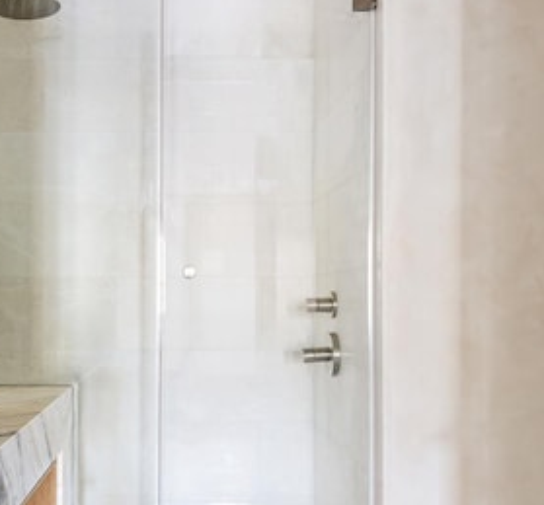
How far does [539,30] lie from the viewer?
86.7 inches

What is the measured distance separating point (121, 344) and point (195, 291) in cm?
26

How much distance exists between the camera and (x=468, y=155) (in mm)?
2145

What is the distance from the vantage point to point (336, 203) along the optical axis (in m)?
2.24

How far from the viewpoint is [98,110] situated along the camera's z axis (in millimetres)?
2161

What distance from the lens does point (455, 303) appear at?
2103 mm

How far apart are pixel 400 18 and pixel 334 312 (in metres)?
0.80

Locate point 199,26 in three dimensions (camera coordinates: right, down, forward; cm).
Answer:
(-22, -64, 225)

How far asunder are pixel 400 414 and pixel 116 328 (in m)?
0.82

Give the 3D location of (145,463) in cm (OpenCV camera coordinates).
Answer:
(-37, 61, 212)

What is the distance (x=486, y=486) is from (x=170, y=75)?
56.3 inches

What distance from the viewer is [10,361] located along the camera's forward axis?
2.06 meters

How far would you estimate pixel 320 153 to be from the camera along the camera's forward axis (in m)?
2.27

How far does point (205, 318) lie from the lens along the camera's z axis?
2173mm

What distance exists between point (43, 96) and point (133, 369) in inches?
32.2

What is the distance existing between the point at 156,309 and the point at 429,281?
29.4 inches

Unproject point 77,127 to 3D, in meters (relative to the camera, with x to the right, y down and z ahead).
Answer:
(-0.56, -0.35, 2.14)

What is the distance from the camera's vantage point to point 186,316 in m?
2.16
